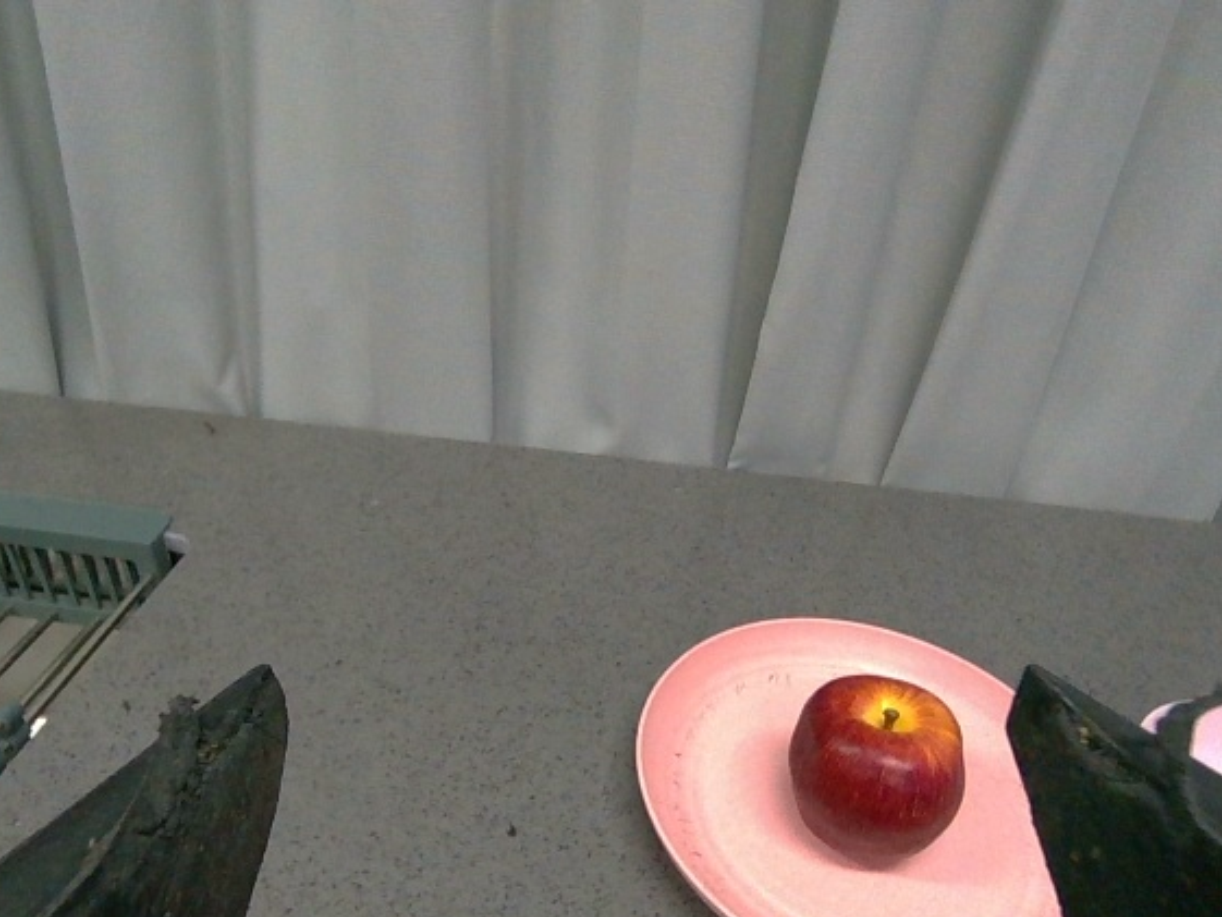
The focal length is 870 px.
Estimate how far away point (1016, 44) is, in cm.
54.7
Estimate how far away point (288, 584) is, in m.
0.57
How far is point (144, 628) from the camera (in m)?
0.53
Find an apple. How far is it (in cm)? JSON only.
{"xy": [876, 767], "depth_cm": 36.7}
